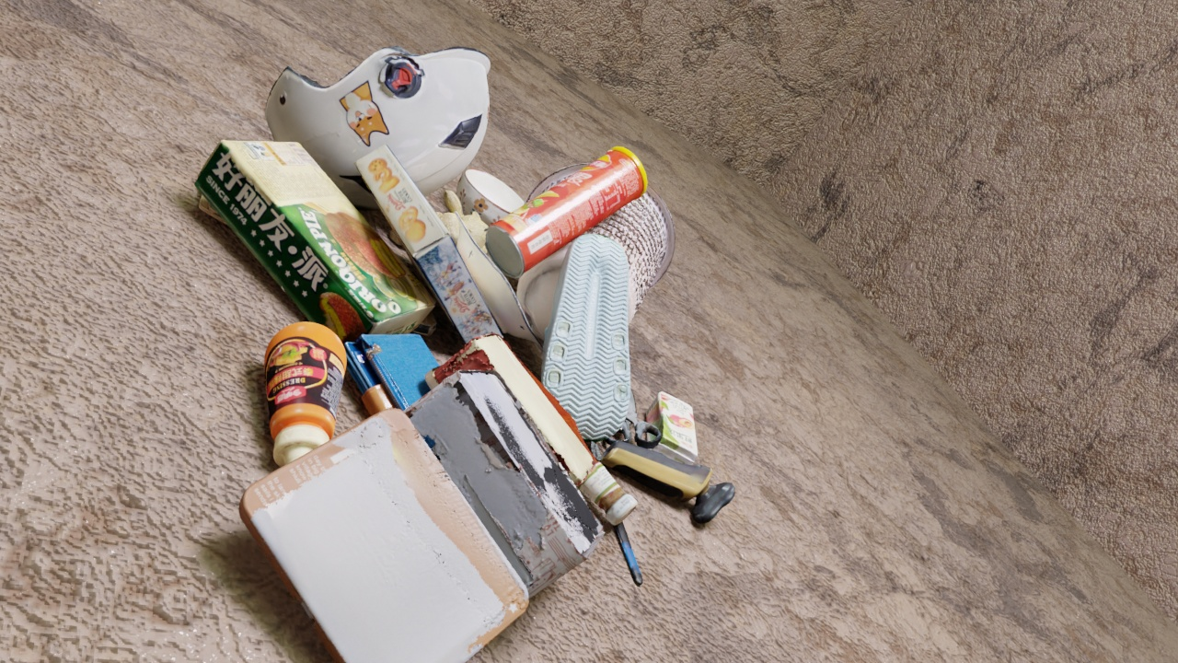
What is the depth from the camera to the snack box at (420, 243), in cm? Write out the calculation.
Opposite edges: (370, 152), (487, 335)
True size parallel to the image plane ≈ 23.9 cm
Apparent size = sqrt((487 - 370)^2 + (335 - 152)^2) = 217 px
Focal length ≈ 840 px
Depth = focal length * true size / apparent size = 840 * 23.9 / 217 = 92.5 cm
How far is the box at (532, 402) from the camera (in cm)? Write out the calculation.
Opposite edges: (439, 365), (596, 467)
True size parallel to the image plane ≈ 17.7 cm
Apparent size = sqrt((596 - 439)^2 + (467 - 365)^2) = 187 px
Depth = focal length * true size / apparent size = 840 * 17.7 / 187 = 79.5 cm
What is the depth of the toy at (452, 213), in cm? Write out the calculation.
Opposite edges: (388, 234), (485, 243)
True size parallel to the image plane ≈ 12.9 cm
Apparent size = sqrt((485 - 388)^2 + (243 - 234)^2) = 97 px
Depth = focal length * true size / apparent size = 840 * 12.9 / 97 = 111.7 cm
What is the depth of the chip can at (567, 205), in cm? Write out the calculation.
Opposite edges: (492, 259), (640, 160)
True size parallel to the image plane ≈ 21.5 cm
Apparent size = sqrt((640 - 492)^2 + (259 - 160)^2) = 178 px
Depth = focal length * true size / apparent size = 840 * 21.5 / 178 = 101.5 cm
